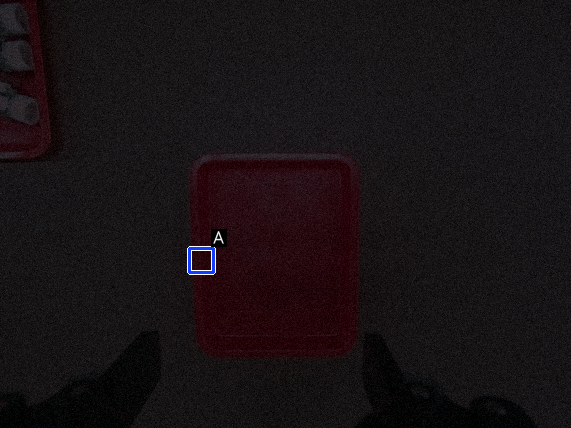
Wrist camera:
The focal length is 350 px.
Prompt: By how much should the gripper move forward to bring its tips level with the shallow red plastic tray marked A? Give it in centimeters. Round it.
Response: Around 39cm to go.

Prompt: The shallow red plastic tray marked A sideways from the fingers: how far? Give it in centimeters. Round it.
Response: About 12cm to the left, I think.

